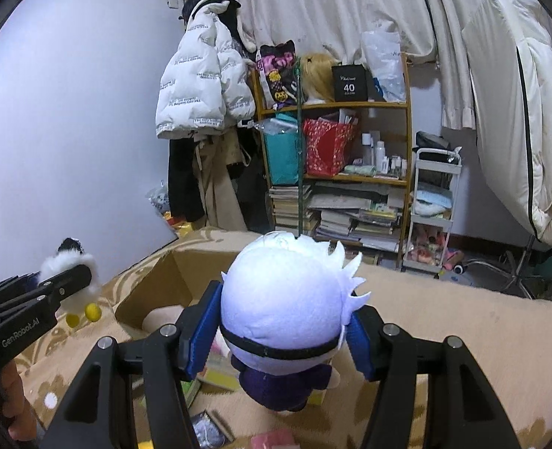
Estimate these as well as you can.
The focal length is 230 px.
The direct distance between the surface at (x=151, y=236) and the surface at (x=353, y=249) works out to 113.7 cm.
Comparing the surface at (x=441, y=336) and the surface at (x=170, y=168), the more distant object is the surface at (x=170, y=168).
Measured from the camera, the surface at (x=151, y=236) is 122.7 cm away.
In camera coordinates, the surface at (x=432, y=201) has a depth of 77.8 cm.
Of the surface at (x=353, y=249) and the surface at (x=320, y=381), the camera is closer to the surface at (x=320, y=381).
